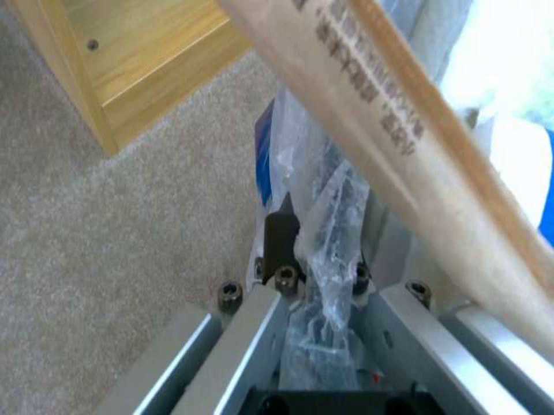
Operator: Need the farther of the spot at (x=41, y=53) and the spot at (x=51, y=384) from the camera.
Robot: spot at (x=41, y=53)
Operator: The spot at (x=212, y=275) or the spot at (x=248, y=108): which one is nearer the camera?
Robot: spot at (x=212, y=275)
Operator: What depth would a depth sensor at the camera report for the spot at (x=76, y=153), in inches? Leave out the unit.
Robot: 16.6
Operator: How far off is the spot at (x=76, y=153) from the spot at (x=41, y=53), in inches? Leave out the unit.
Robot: 5.3
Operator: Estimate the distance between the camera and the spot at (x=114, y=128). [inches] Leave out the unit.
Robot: 15.8
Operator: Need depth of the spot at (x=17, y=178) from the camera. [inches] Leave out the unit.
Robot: 15.5
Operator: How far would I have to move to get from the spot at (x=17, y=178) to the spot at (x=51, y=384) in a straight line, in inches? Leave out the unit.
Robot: 8.7
